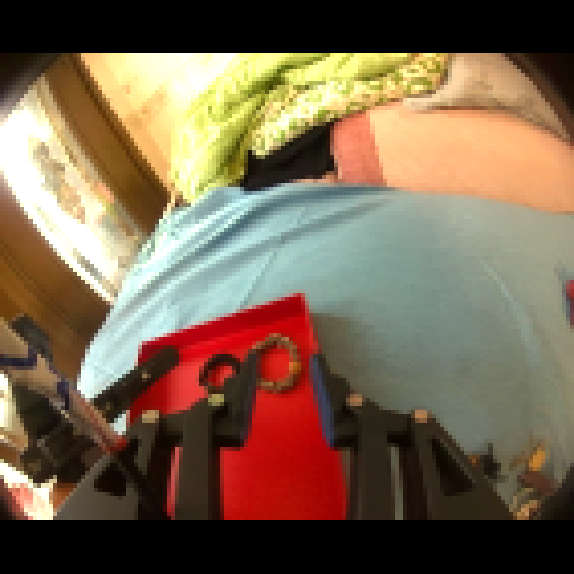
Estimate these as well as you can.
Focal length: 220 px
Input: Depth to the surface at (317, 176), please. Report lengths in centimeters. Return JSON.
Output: {"value_cm": 45.6}
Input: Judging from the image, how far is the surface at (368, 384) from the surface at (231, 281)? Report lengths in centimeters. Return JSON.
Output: {"value_cm": 24.0}
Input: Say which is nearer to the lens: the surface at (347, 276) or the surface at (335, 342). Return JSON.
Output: {"value": "surface at (335, 342)"}
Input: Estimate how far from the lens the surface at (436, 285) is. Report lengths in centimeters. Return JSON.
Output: {"value_cm": 20.0}
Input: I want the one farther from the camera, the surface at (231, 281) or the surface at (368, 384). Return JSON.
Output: {"value": "surface at (231, 281)"}
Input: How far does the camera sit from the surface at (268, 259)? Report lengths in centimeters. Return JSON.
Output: {"value_cm": 32.8}
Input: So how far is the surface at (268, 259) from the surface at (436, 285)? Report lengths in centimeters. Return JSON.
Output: {"value_cm": 23.4}
